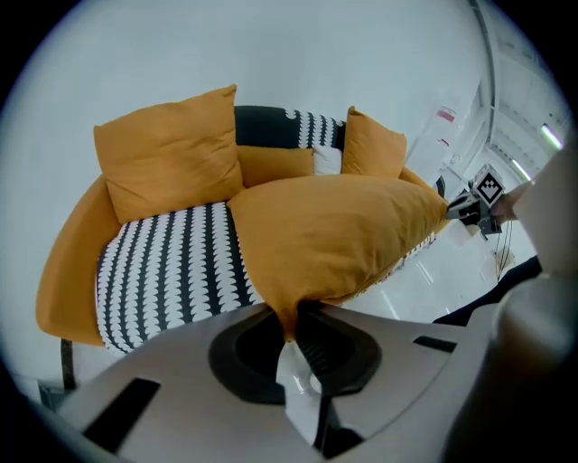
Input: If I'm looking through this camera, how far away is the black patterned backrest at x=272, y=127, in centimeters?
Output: 46.9 cm
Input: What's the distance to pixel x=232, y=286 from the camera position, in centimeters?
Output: 28.0 cm
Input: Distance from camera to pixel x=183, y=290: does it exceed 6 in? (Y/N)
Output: Y
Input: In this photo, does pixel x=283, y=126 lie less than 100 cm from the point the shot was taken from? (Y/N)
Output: Y
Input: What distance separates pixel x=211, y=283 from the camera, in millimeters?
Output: 273 mm
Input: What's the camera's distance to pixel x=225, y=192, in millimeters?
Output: 417 mm
